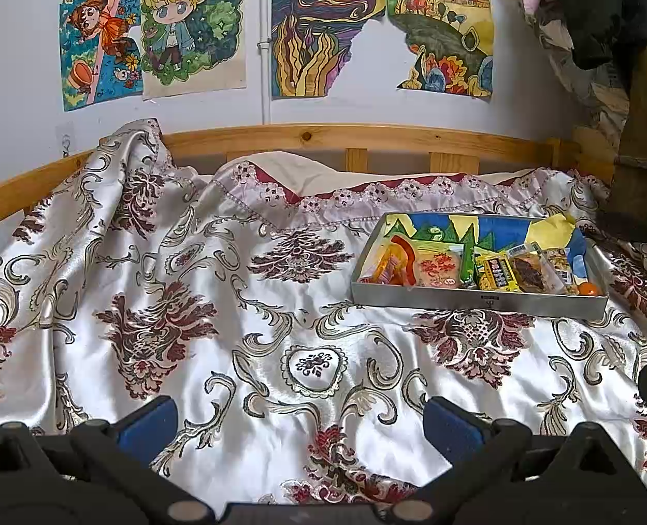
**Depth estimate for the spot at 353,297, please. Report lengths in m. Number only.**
0.526

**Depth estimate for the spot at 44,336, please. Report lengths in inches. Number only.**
10.1

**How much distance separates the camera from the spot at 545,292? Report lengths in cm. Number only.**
43.7

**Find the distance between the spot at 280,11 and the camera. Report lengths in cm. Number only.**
75.5

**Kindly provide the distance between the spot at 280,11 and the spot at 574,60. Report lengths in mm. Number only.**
627

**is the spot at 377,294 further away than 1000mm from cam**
Nope.

